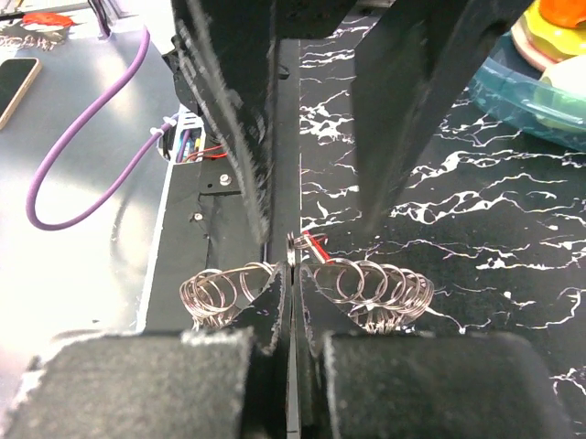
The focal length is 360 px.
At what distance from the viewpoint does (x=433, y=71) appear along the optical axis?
0.328 feet

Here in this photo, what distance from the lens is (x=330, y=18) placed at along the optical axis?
0.127 metres

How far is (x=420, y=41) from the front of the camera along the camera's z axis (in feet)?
0.340

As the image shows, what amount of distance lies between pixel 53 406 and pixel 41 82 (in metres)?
0.719

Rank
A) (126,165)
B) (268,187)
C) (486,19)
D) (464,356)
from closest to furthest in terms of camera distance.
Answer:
(464,356) < (486,19) < (268,187) < (126,165)

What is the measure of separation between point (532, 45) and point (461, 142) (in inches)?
6.82

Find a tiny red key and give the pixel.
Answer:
[315, 248]

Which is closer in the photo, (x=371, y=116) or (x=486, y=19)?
(x=486, y=19)

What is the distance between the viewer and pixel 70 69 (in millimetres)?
584

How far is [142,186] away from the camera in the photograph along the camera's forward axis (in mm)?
451

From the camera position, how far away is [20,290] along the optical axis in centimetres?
40.6

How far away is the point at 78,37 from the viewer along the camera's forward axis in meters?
0.625

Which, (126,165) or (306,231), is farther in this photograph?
(126,165)

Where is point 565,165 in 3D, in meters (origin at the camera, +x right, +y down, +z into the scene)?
(0.294, -0.064, 0.388)

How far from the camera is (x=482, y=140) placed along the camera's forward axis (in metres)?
0.416

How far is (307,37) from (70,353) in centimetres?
13.6

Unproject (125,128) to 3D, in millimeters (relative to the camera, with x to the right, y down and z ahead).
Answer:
(-241, -134, 504)

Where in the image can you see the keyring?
(366, 285)

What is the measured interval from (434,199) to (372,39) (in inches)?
11.37
